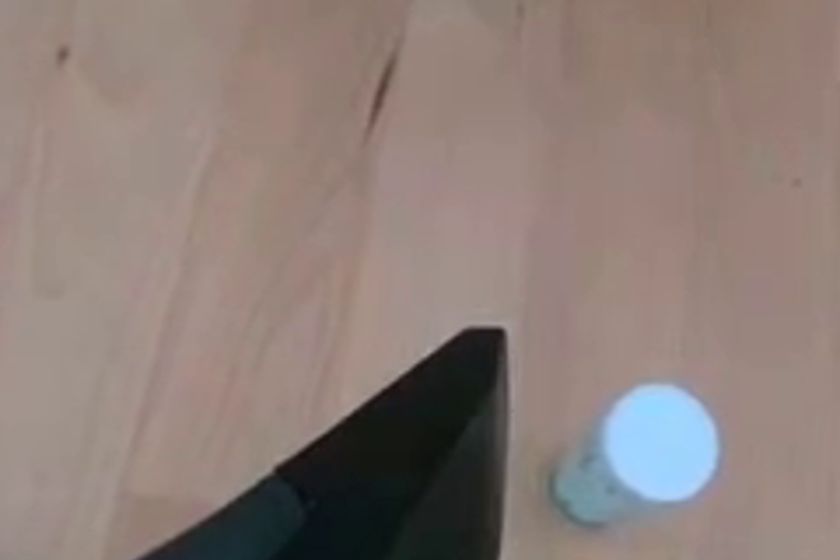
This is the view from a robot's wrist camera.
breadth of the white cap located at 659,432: 2.6 cm.
